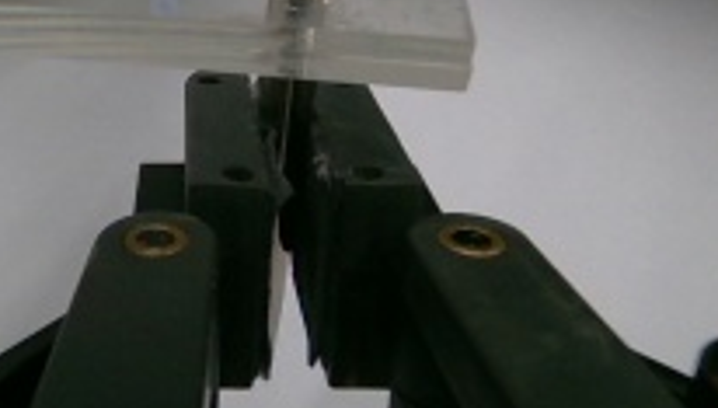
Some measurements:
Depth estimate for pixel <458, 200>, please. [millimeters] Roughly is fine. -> Seen from the camera, pixel <458, 200> lies at a depth of 199 mm.
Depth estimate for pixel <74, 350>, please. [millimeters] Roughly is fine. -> Seen from the camera, pixel <74, 350> lies at a depth of 56 mm.
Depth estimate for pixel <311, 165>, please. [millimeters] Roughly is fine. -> Seen from the camera, pixel <311, 165> lies at a depth of 88 mm.
